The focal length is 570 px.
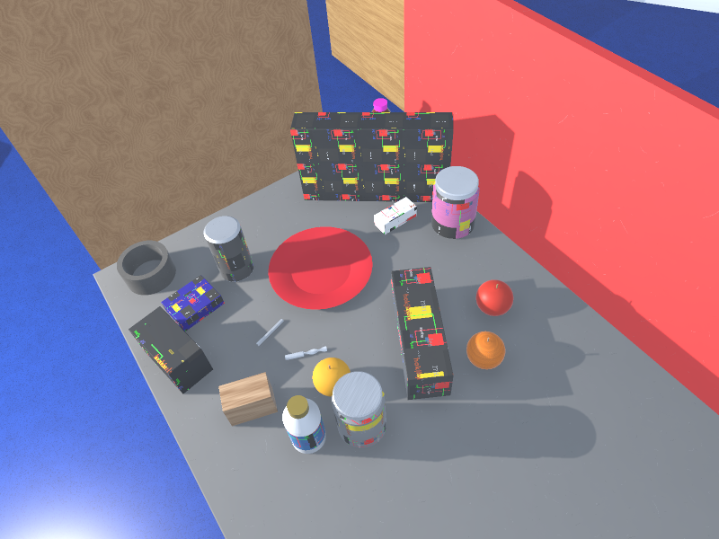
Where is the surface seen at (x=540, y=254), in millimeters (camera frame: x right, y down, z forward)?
(381, -31, 1189)

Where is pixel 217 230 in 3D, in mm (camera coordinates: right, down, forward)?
(-253, -70, 1006)

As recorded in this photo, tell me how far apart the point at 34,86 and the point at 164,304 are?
1.726 ft

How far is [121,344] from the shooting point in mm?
1938

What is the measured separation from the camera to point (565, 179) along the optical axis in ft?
3.32

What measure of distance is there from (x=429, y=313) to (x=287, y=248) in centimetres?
33.5

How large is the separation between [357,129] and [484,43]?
0.27 metres

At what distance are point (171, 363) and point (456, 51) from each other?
77.4cm

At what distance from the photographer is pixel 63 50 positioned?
1114mm

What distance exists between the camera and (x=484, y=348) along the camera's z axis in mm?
902

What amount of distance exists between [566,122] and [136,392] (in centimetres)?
152.3

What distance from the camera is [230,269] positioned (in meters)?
1.05

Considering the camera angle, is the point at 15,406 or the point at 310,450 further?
the point at 15,406

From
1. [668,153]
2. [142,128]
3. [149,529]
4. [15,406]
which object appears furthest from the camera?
[15,406]

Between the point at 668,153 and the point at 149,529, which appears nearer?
the point at 668,153

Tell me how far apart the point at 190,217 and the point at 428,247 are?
2.528ft

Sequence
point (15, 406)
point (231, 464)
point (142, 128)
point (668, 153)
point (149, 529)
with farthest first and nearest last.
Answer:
point (15, 406), point (149, 529), point (142, 128), point (231, 464), point (668, 153)

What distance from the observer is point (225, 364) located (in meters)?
0.98

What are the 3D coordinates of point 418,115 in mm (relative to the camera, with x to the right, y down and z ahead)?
(110, -289, 1059)

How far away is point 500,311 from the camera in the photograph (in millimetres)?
967

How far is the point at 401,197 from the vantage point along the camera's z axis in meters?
1.18

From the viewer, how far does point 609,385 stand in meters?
0.91

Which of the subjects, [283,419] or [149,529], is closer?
[283,419]
